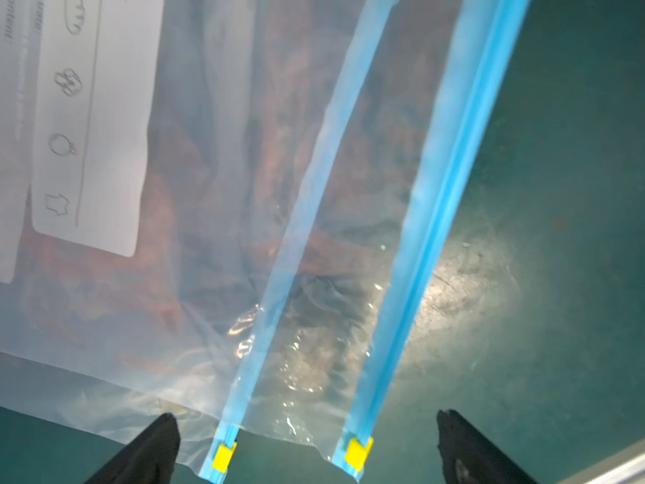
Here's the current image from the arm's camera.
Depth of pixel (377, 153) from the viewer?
About 0.136 m.
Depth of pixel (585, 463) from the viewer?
About 0.171 m.
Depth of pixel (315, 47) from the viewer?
About 0.126 m.
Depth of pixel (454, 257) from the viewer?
About 0.149 m.
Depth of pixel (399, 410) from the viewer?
About 0.159 m.
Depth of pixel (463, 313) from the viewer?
About 0.154 m.
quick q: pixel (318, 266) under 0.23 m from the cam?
Yes.
